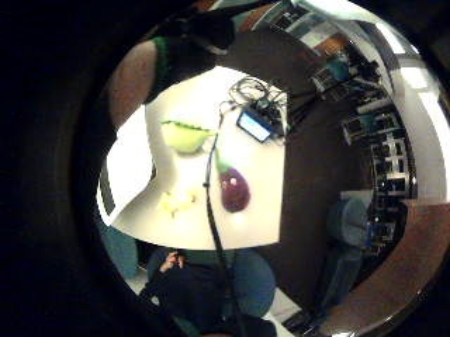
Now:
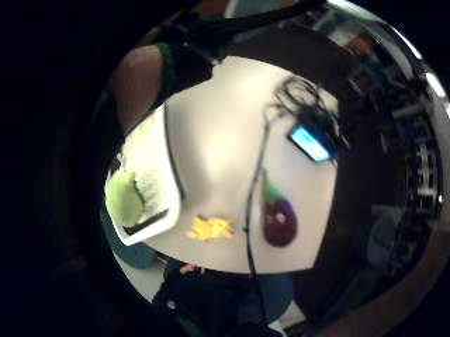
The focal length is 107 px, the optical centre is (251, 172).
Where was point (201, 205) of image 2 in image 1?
[168, 183]
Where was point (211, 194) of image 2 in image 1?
[177, 172]
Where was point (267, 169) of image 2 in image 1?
[220, 148]
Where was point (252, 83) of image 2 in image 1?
[211, 86]
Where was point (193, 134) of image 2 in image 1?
[163, 127]
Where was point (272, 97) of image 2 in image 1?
[226, 96]
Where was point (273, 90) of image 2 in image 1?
[228, 91]
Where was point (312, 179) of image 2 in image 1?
[261, 156]
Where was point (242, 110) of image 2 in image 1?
[202, 107]
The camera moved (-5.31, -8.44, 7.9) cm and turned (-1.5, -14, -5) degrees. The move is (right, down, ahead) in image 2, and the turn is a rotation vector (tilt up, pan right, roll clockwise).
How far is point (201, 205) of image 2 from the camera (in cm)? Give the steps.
Same point in image 1: (168, 183)
Lens distortion: too large to triangulate
Depth: about 26.7 cm
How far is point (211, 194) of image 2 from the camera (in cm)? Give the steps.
Same point in image 1: (177, 172)
Lens distortion: too large to triangulate
Depth: about 27.2 cm
